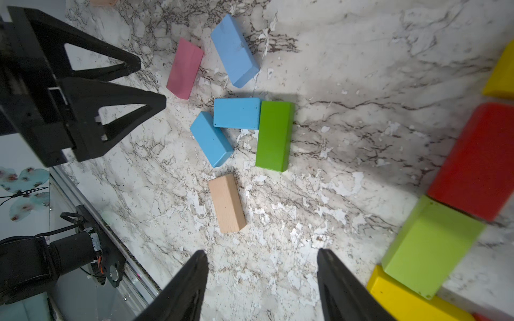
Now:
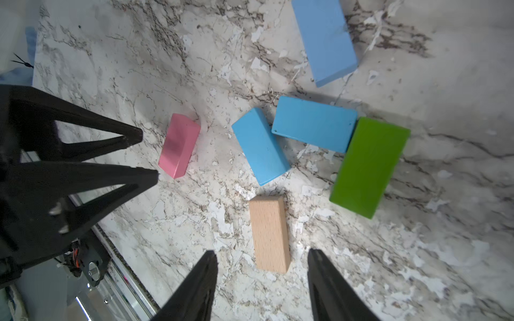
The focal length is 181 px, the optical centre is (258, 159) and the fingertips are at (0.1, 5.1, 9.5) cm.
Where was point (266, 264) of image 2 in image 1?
[226, 228]
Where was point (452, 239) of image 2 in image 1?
[340, 175]
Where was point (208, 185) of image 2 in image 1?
[184, 179]
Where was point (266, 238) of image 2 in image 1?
[222, 206]
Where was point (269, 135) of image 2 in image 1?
[213, 129]
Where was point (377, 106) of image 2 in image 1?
[276, 92]
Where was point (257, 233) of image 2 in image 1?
[217, 205]
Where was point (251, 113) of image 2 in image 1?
[199, 115]
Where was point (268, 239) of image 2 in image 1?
[224, 207]
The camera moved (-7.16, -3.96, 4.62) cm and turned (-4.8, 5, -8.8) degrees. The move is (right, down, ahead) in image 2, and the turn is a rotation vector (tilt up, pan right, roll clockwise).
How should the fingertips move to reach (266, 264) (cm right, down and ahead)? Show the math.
In image 1: (226, 228)
Lens distortion: small
Corrected for the turn = (226, 228) rotated by (4.8, -5, 8.8) degrees = (201, 206)
Shift in x = 201 − 266 = -65 px
Pixels from centre = 201 − 258 = -57 px
Depth = (focal length × move right − pixels from centre × move ahead) ÷ shift = (181 × (-7.16) − (-57) × 4.62) ÷ (-65) = (-1295.96 − (-263.34)) ÷ (-65) = -1032.62 ÷ (-65) = 15.9 cm
Right of the camera ≈ 0.7 cm
Down from the camera ≈ 8.7 cm
From the fingertips = (right, down, depth) − fingertips = (0.7, 8.7, 15.9) − (0.1, 5.1, 9.5) = (0.6, 3.6, 6.4) cm
Between the fingers? no
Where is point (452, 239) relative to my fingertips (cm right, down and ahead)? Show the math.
In image 1: (340, 175)
Lens distortion: small
Corrected for the turn = (340, 175) rotated by (4.8, -5, 8.8) degrees = (319, 170)
Shift in x = 319 − 452 = -133 px
Pixels from centre = 319 − 258 = 61 px
Depth = (focal length × move right − pixels from centre × move ahead) ÷ shift = (181 × (-7.16) − 61 × 4.62) ÷ (-133) = (-1295.96 − 281.82) ÷ (-133) = -1577.78 ÷ (-133) = 11.9 cm
Right of the camera ≈ 12.9 cm
Down from the camera ≈ 4.9 cm
From the fingertips = (right, down, depth) − fingertips = (12.9, 4.9, 11.9) − (0.1, 5.1, 9.5) = (12.8, -0.2, 2.4) cm
Between the fingers? no
